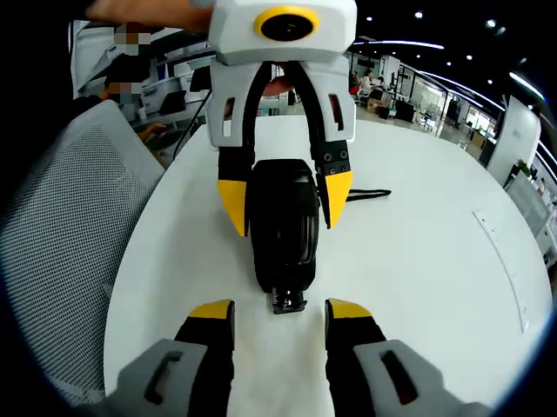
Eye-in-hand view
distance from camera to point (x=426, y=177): 27.7 centimetres
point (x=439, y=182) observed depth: 27.1 centimetres
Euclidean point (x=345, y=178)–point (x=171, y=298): 17.5 centimetres
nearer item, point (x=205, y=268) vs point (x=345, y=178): Point (x=345, y=178)
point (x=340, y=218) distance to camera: 19.9 centimetres
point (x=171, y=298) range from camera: 13.0 centimetres
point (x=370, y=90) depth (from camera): 327.6 centimetres
